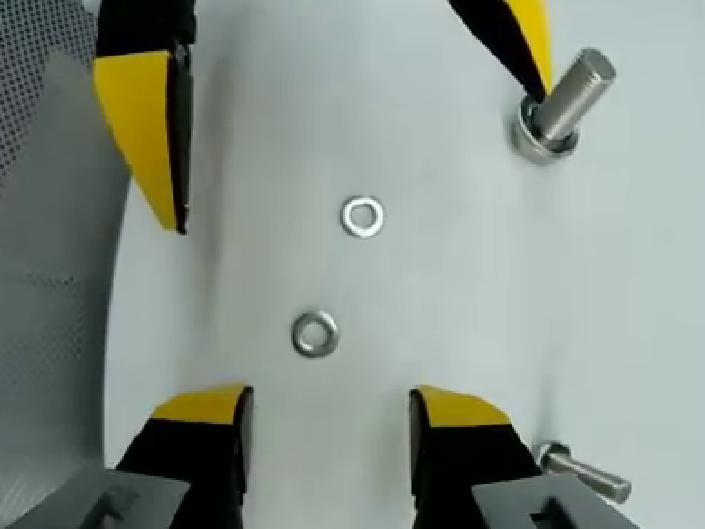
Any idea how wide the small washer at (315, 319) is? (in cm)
It's about 2.0 cm across.
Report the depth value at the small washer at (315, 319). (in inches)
Its depth is about 6.2 in.
